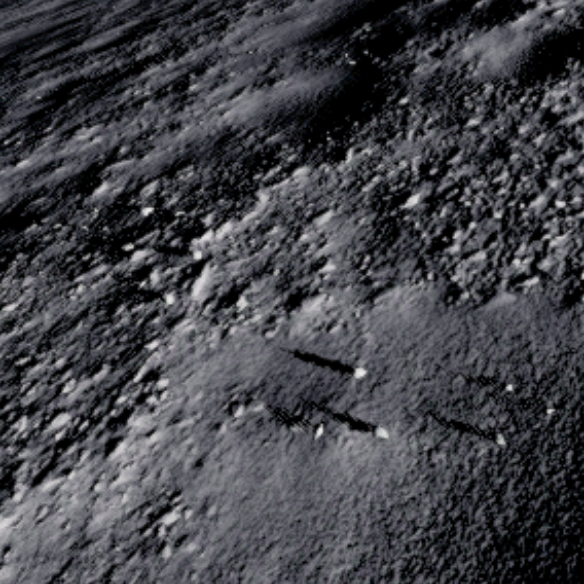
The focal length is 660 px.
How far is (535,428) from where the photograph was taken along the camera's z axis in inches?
64.9

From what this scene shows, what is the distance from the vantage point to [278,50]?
460cm

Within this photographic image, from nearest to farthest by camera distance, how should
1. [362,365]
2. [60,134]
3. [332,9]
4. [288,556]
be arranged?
[288,556] → [362,365] → [60,134] → [332,9]

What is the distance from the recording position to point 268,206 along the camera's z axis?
287 centimetres

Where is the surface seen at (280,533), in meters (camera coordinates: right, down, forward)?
(-0.02, 0.54, 1.68)

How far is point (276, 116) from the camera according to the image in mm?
3641

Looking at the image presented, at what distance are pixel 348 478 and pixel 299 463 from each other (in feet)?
0.48

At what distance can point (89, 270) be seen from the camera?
292cm

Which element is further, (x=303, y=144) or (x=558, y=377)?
(x=303, y=144)

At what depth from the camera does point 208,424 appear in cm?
201

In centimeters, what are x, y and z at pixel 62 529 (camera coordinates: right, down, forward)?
(-59, 59, 190)

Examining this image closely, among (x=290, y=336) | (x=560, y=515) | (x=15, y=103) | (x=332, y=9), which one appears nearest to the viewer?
(x=560, y=515)

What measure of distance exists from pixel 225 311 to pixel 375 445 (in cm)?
83

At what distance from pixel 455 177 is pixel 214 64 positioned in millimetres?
2833

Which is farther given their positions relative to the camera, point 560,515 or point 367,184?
point 367,184

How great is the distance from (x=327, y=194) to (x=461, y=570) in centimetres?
165

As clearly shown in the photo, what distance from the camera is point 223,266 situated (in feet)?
8.60

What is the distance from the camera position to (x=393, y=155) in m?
2.87

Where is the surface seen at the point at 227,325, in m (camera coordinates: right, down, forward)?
(-0.22, 0.10, 2.33)

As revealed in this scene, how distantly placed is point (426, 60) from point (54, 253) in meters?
2.25

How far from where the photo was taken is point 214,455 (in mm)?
1921

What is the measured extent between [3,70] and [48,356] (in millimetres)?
5798

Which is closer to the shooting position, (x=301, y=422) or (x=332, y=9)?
(x=301, y=422)
